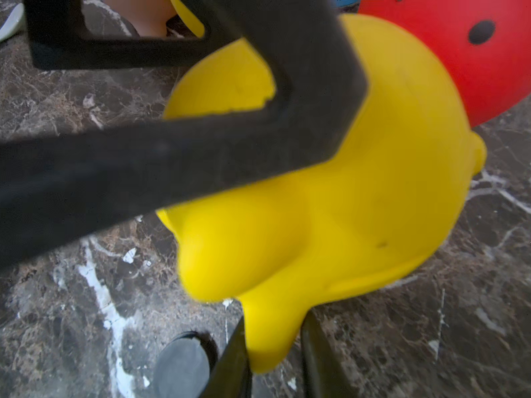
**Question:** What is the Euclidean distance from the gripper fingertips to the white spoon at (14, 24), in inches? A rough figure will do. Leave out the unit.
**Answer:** 16

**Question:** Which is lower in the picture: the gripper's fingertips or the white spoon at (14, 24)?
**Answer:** the gripper's fingertips

